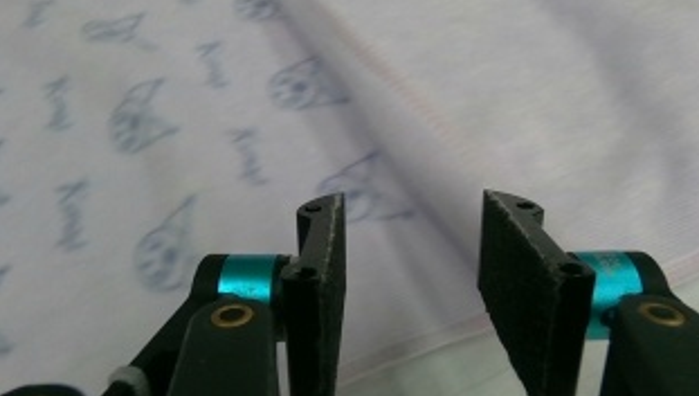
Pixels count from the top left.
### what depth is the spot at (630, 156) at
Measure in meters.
About 0.158m.

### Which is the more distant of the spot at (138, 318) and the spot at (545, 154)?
The spot at (545, 154).

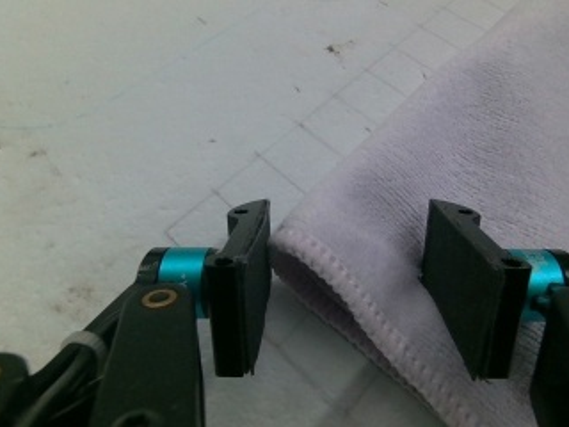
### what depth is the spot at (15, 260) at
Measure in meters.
About 0.115m.

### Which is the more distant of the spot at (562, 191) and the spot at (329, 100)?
The spot at (329, 100).

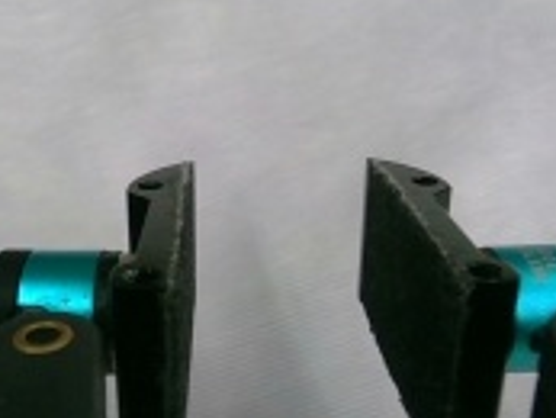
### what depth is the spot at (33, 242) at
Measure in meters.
About 0.170m.

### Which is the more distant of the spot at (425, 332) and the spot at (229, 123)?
The spot at (229, 123).

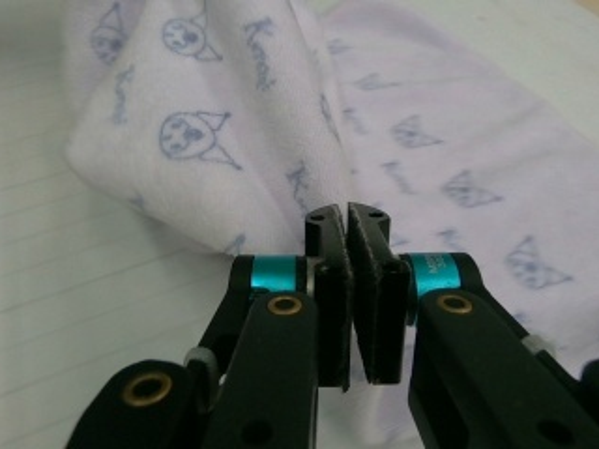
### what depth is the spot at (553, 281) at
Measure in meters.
About 0.193m.

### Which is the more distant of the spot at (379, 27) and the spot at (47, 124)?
The spot at (379, 27).

